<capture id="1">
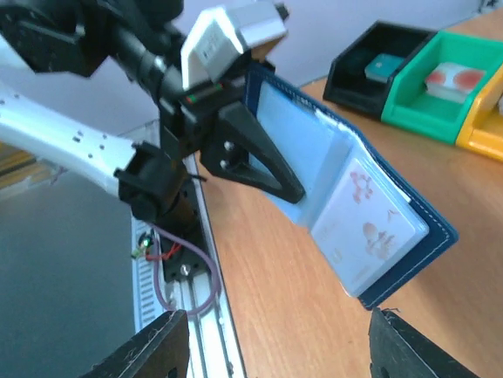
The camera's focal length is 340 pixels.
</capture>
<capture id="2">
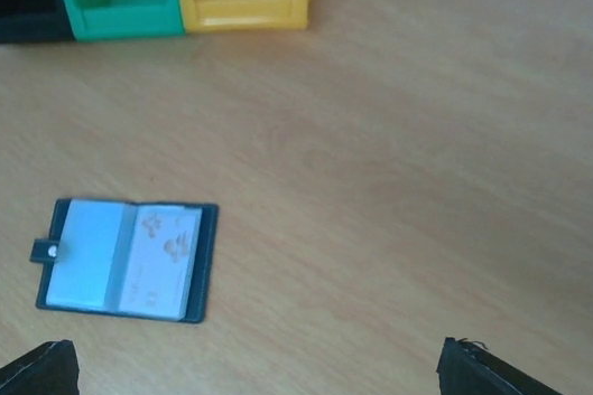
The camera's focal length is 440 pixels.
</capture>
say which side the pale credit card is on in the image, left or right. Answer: left
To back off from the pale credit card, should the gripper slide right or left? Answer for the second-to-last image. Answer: left
